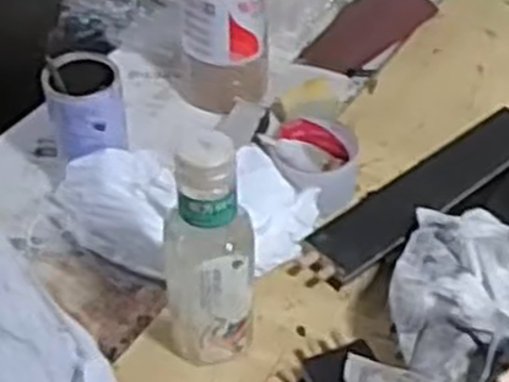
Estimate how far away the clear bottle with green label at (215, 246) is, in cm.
67.4
